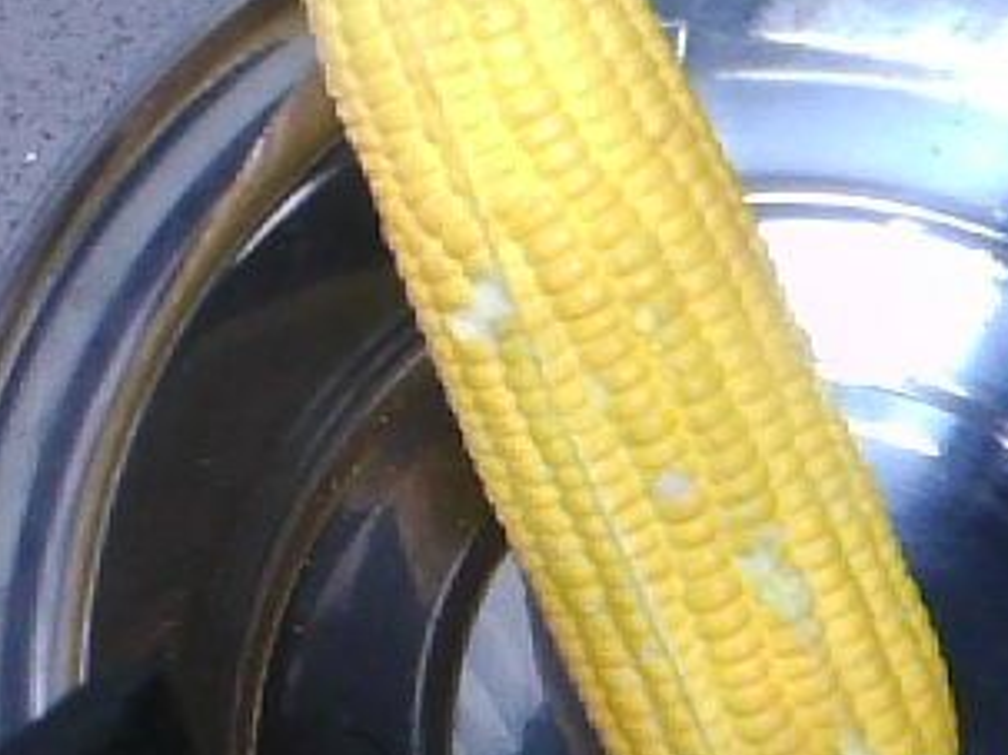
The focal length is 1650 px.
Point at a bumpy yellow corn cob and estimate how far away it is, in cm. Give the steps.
Pixel: (686, 500)
Edges: (423, 325), (735, 183)
Apparent span = sqrt((735 - 423)^2 + (325 - 183)^2) = 343 px
Physical span ≈ 4.6 cm
Distance from the camera = focal length * physical span / apparent span = 1650 * 4.6 / 343 = 22.1 cm
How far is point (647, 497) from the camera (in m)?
0.218
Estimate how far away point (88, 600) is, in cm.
20.8
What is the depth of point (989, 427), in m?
0.302
